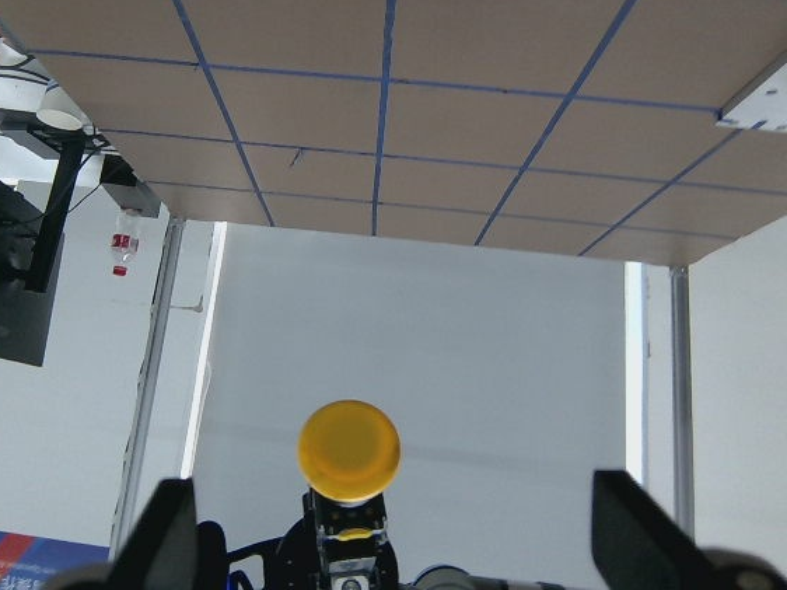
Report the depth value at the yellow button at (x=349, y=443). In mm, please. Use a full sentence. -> The yellow button at (x=349, y=443) lies at roughly 311 mm from the camera.
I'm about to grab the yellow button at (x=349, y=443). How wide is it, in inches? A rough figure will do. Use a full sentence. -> To grasp the yellow button at (x=349, y=443), the gripper must open about 2 in.
